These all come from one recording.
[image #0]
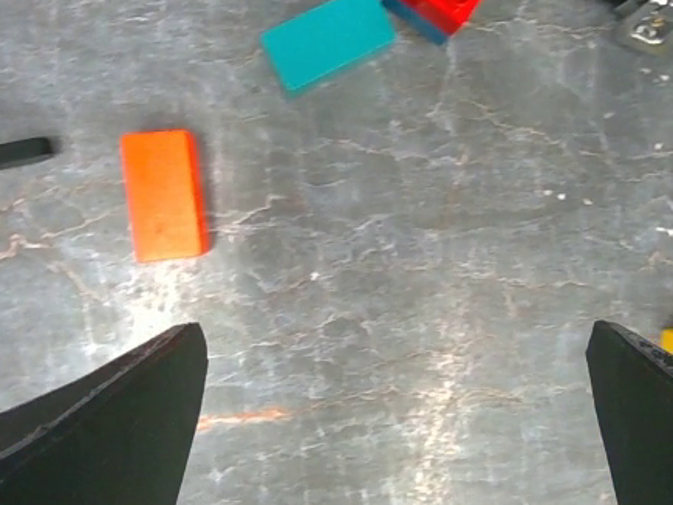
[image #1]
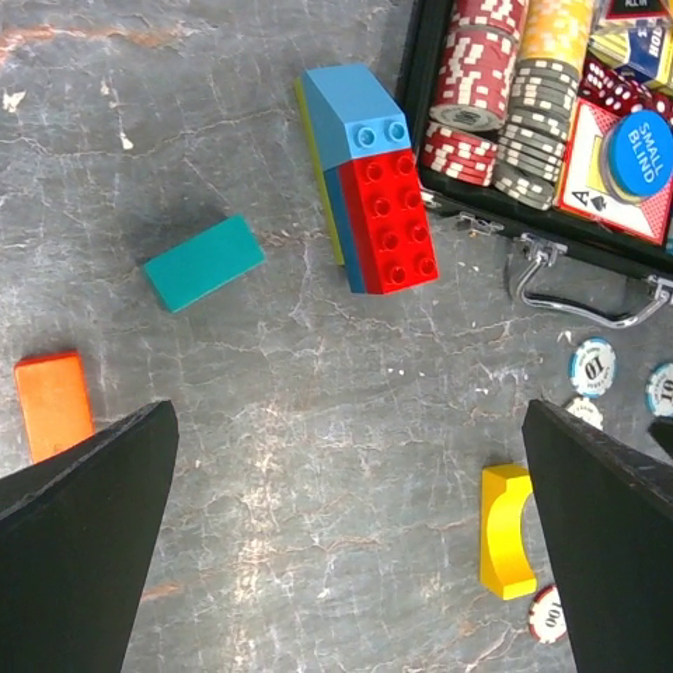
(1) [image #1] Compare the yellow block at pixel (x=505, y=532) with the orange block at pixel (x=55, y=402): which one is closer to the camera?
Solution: the orange block
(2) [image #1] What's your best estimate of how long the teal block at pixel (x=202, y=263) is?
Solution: 51 mm
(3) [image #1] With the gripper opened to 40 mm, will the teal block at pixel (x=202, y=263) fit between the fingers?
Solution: yes
